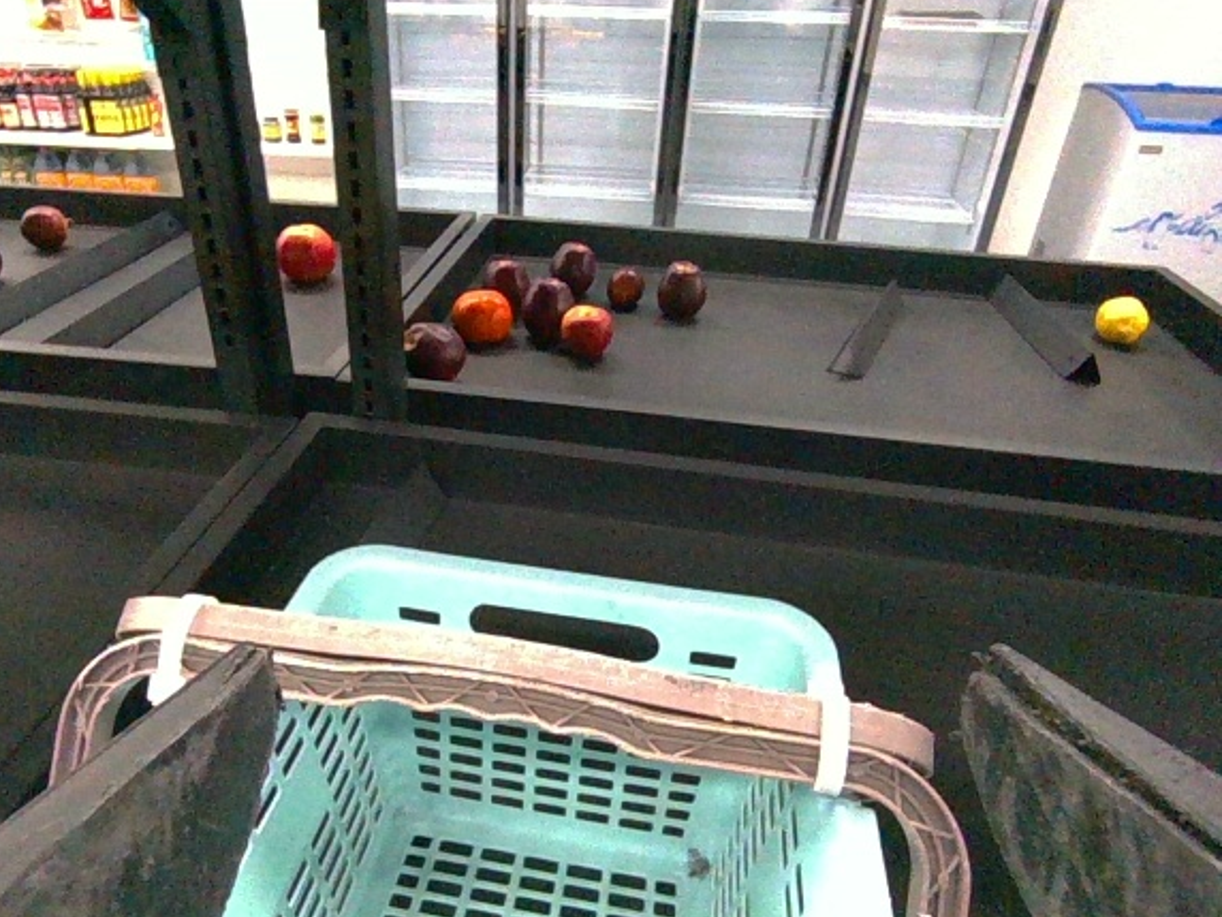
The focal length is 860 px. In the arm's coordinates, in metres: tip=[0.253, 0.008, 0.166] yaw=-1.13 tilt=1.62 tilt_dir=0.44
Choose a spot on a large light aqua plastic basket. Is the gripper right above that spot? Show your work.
Large light aqua plastic basket: pixel (755, 629)
Spot straight below the gripper: below the image
Gap right in the image ≈ 0.118 m
Gap up in the image ≈ 0.295 m
Image right, in the arm's axes = (cos(yaw), sin(yaw)) = (cos(-1.13), sin(-1.13)) = (0.427, -0.904)
Image up, in the arm's axes = (-sin(yaw), cos(yaw)) = (0.904, 0.427)
Move = gap right × image right + gap up × image up = 0.118 × (0.427, -0.904) + 0.295 × (0.904, 0.427) = (0.317, 0.019) m
New position = tip + move = (0.253, 0.008) + (0.317, 0.019) = (0.570, 0.027) m
Length of the move = √(0.317² + 0.019²) = 0.318 m
Lined up (within 0.02 m)? 0.318 ≥ 0.02, so no
